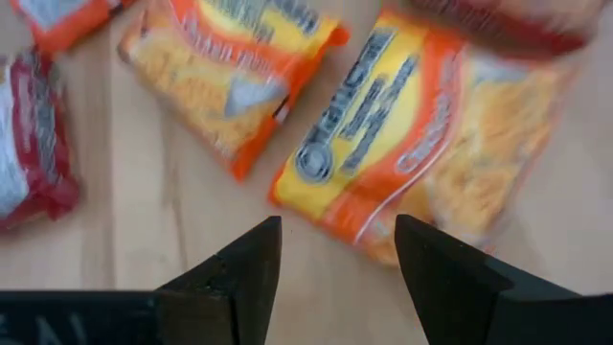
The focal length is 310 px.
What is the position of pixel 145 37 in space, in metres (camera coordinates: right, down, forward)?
(-0.105, -0.088, 0.199)

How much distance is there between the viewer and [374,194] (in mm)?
152

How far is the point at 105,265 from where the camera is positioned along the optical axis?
19.1 centimetres

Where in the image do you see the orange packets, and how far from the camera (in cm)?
(231, 81), 18.2 cm

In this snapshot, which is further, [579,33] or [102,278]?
[102,278]

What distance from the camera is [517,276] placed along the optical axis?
6.3 cm

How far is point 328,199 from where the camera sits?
15.9 cm

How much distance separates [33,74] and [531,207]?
12.76 inches

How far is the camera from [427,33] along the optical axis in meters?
0.171

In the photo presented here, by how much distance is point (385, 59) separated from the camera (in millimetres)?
167

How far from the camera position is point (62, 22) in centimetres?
23.5

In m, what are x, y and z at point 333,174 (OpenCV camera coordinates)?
(0.013, 0.000, 0.159)

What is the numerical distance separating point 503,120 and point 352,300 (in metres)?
0.117

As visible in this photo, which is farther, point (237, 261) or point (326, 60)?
point (326, 60)

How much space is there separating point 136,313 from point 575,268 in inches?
7.61

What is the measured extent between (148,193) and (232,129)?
0.075 m

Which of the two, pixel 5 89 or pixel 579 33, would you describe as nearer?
pixel 579 33

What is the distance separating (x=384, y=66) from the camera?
0.166m
